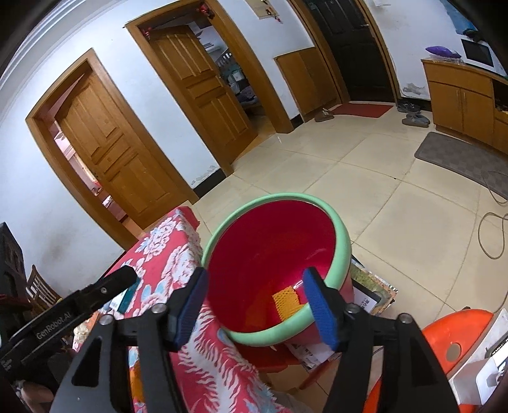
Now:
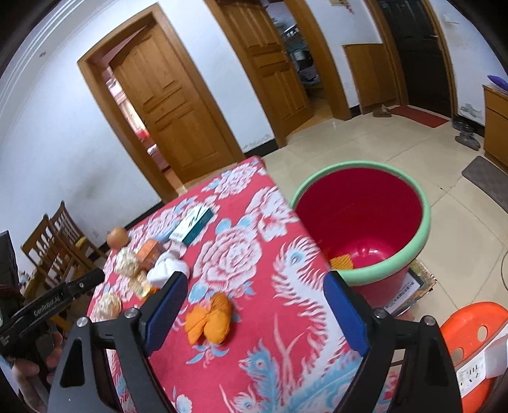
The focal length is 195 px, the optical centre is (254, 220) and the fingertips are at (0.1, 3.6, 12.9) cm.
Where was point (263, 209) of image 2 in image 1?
[173, 273]
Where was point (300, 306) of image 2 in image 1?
[197, 373]
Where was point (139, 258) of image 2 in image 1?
[89, 329]
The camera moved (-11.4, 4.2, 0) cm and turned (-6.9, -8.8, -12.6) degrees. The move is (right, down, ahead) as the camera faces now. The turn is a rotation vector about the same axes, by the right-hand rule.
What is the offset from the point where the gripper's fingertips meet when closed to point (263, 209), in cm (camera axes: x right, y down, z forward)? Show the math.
Match in image 1: (173, 273)
Lens distortion: too large to triangulate
Depth by eye ≈ 32.3 cm
Right of the camera = (x − centre x) × depth ÷ focal length = (263 − 254) × 32.3 ÷ 195 = 1.5 cm
Down from the camera = (y − centre y) × depth ÷ focal length = (209 − 220) × 32.3 ÷ 195 = -1.8 cm
From the fingertips = (right, down, depth) − fingertips = (1.5, -1.8, 32.3) − (0.1, 3.6, 12.9) = (1.4, -5.4, 19.4) cm
Between the fingers? no
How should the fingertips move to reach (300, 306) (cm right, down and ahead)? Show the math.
Match in image 1: (197, 373)
Lens distortion: too large to triangulate
Depth by eye ≈ 18.0 cm
Right of the camera ≈ 4.6 cm
Down from the camera ≈ 8.6 cm
From the fingertips = (right, down, depth) − fingertips = (4.6, 8.6, 18.0) − (0.1, 3.6, 12.9) = (4.5, 5.0, 5.1) cm
Between the fingers? no
